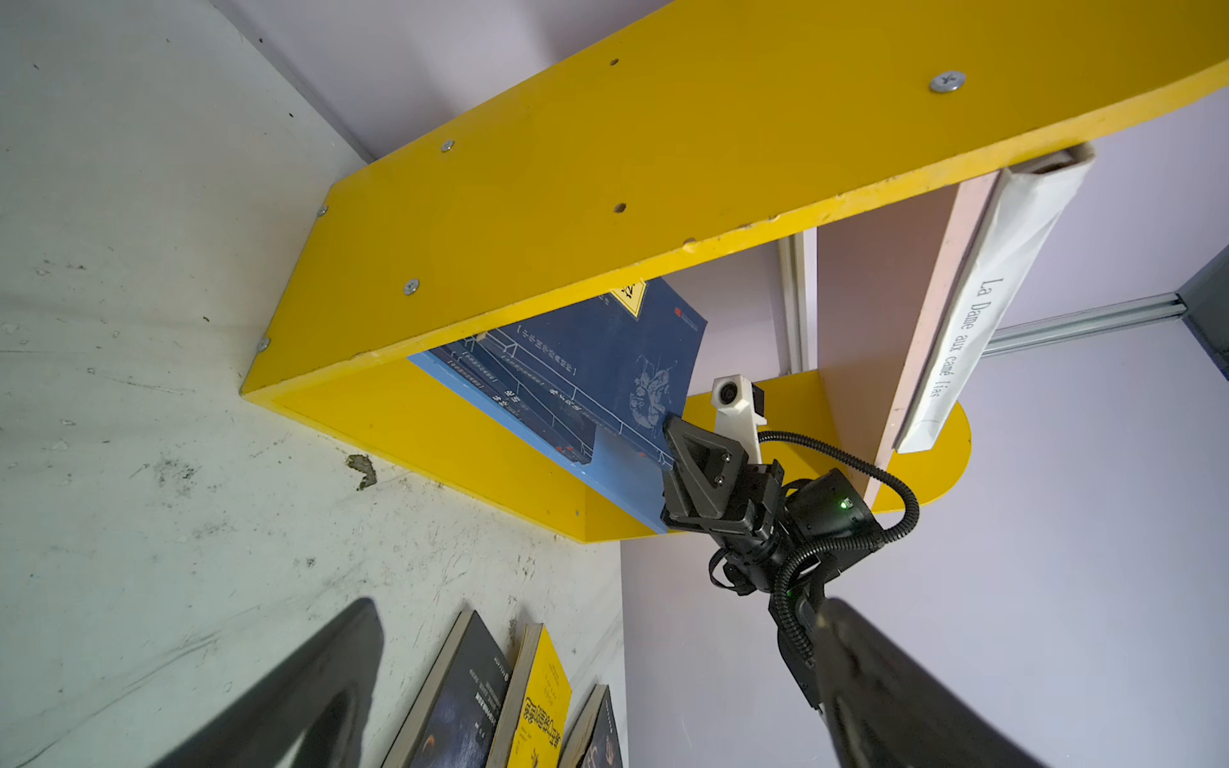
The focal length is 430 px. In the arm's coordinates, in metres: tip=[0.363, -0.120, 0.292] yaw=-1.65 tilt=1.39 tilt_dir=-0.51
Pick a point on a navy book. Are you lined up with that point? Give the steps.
Navy book: at (612, 350)
Where the gripper would land, going straight down: (3, 679)
Offset right in the image ≈ 0.124 m
Offset up in the image ≈ 0.183 m
Image right, in the arm's axes = (cos(yaw), sin(yaw)) = (cos(-1.65), sin(-1.65)) = (-0.079, -0.997)
Image up, in the arm's axes = (-sin(yaw), cos(yaw)) = (0.997, -0.079)
Move = offset right × image right + offset up × image up = 0.124 × (-0.079, -0.997) + 0.183 × (0.997, -0.079) = (0.173, -0.138) m
Target = tip + move = (0.363, -0.120) + (0.173, -0.138) = (0.536, -0.258) m
Distance to move = √(0.173² + (-0.138)²) = 0.221 m
Lined up (within 0.02 m)? 0.221 ≥ 0.02, so no
